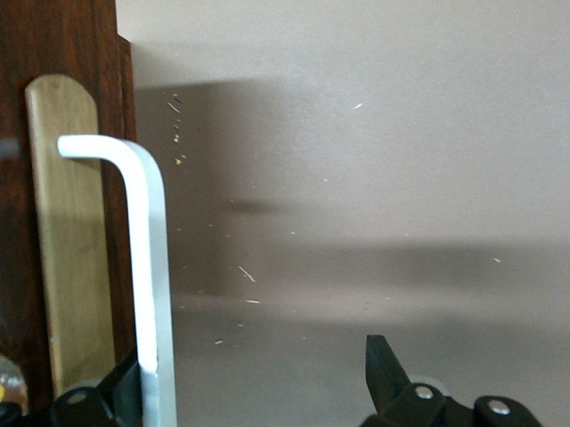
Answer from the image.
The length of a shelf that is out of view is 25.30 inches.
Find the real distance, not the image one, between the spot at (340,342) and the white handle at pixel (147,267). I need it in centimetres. It's about 18.7 centimetres.
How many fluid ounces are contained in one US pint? One US pint contains 16 US fluid ounces.
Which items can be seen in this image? White handle, light wooden strip, dark wooden object, black gripper parts, pale specks
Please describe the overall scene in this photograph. A dark brown wooden object with a lighter wooden strip and a white bar handle stands on the left side of the view. The rest of the view is mostly a plain greyish surface with shadows and small pale specks scattered across it. Black gripper parts with round metallic fasteners are visible along the bottom edge.
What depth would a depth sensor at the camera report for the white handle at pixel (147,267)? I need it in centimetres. Estimated at 11.8 centimetres.
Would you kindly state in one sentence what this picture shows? The picture shows a white handle beside a light wooden strip on a dark wooden object, with a speckled grey surface behind and black gripper parts below.
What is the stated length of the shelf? 25.30 inches
